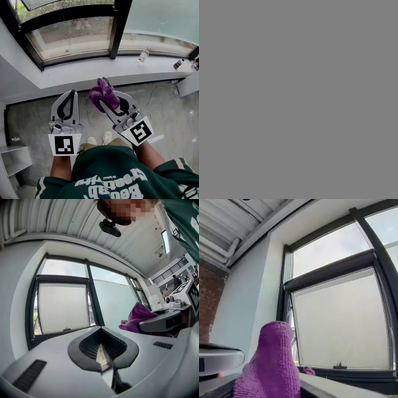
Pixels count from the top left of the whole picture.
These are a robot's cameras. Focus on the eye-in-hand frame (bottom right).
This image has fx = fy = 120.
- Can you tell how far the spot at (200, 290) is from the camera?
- About 124.4 cm
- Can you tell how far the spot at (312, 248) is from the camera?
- About 128.8 cm
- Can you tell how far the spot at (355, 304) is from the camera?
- About 88.1 cm
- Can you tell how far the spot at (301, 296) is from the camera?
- About 113.5 cm
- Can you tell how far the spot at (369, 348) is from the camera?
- About 76.2 cm
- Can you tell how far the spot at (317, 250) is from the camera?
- About 122.9 cm
